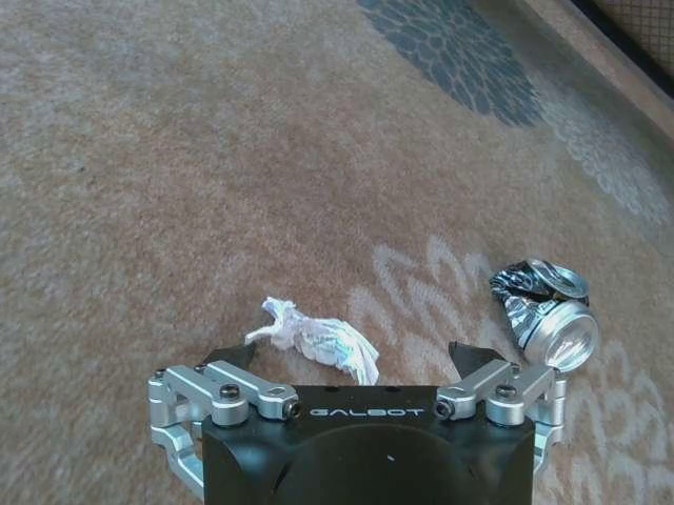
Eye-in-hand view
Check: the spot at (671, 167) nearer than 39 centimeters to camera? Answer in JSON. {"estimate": false}
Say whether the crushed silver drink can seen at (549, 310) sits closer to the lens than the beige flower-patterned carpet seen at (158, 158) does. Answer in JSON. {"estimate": false}
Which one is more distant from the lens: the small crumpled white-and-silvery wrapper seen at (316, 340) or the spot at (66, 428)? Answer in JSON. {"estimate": "small crumpled white-and-silvery wrapper seen at (316, 340)"}
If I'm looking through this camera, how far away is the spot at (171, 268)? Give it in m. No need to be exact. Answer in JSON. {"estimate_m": 0.21}
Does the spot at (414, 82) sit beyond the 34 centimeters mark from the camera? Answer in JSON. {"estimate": true}
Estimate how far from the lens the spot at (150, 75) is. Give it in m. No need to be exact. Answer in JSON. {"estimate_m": 0.27}
